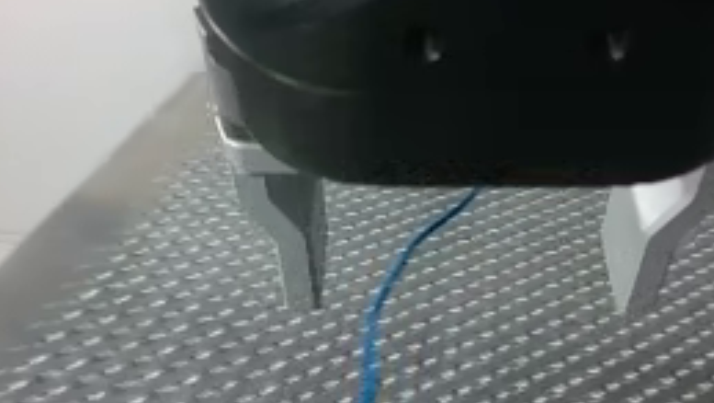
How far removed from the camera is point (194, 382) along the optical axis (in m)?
0.429

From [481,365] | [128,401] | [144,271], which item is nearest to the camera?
[128,401]

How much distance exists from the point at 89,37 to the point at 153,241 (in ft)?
3.542

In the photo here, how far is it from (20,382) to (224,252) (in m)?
0.154

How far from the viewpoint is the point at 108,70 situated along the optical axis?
5.081 feet

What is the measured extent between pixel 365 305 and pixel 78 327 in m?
0.160

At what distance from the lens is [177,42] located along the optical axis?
1.501m

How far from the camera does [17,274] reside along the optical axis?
50.7cm

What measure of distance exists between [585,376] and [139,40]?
123.5 centimetres

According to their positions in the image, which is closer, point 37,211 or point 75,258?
point 75,258

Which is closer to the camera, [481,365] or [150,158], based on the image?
[481,365]

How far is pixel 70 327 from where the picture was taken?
465 millimetres

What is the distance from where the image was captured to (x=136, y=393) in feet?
1.378

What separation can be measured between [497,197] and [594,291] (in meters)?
0.128

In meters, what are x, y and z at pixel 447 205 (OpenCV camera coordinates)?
(0.066, 0.003, 0.607)

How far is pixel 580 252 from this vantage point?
56.0 cm

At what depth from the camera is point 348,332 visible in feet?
1.547

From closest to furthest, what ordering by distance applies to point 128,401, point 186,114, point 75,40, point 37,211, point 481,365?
point 128,401, point 481,365, point 186,114, point 75,40, point 37,211

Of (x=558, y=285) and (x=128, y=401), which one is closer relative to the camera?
(x=128, y=401)

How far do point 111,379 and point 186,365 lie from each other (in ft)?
0.121

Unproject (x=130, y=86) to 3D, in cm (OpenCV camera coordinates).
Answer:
(-40.5, -20.4, 155.4)

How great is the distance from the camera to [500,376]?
443 millimetres

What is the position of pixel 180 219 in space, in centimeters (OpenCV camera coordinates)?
(-11.9, 1.2, 57.3)
